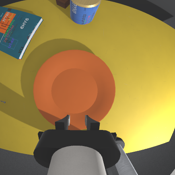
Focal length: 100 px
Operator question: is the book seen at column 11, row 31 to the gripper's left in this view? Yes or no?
Yes

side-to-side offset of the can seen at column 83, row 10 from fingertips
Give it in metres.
0.013 to the right

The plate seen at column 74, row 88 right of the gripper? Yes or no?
No

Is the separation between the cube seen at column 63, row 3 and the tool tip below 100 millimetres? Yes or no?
No

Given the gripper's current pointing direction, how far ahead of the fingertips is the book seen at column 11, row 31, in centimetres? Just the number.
14.1

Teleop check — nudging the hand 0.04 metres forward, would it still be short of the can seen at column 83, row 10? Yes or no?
Yes

